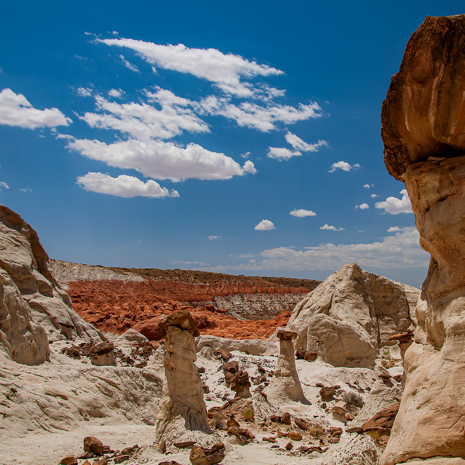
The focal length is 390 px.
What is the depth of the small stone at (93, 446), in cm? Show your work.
Opposite edges: (83, 447), (104, 447)
Real span: about 29.6 cm
Span in pixels = 104 - 83 = 21 px
Distance = focal length * real span / span in pixels = 390 * 29.6 / 21 = 549.7 cm
